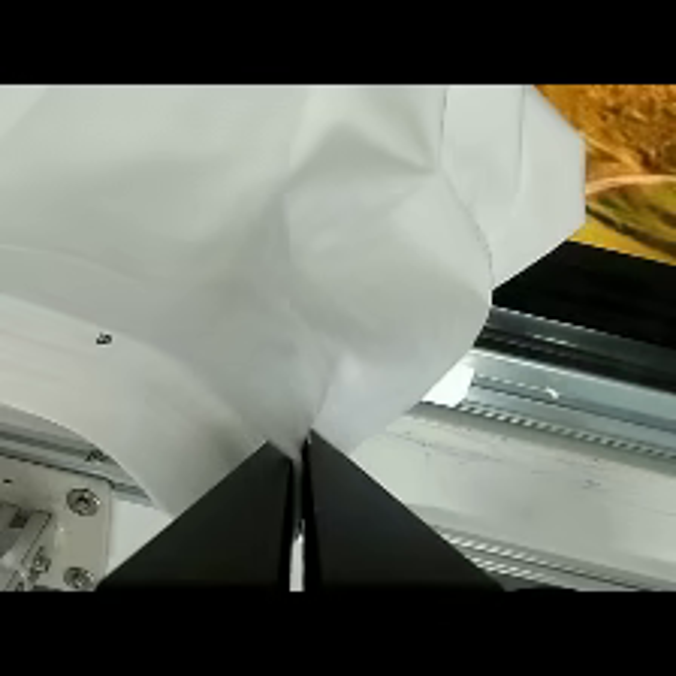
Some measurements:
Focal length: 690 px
Find the distance between the surface at 40,532 and the camera.
(1) 0.216 m
(2) 0.439 m
(3) 0.106 m
(4) 0.893 m
=> 2
Find the distance between the surface at 629,279 and the camera.
(1) 0.319 m
(2) 0.137 m
(3) 0.209 m
=> 1
Find the distance between the surface at 529,399 and the camera.
(1) 1.185 m
(2) 0.540 m
(3) 0.800 m
(4) 0.364 m
=> 4
Find the distance between the surface at 496,469 and the camera.
(1) 0.183 m
(2) 1.777 m
(3) 0.832 m
(4) 0.390 m
=> 4
Find the distance between the surface at 589,553 and the camera.
(1) 0.286 m
(2) 0.582 m
(3) 0.408 m
=> 3
Find the distance between the surface at 650,276 and the camera.
(1) 0.645 m
(2) 0.317 m
=> 2
Estimate the distance from the camera to the surface at 580,291.
(1) 0.162 m
(2) 0.327 m
=> 2
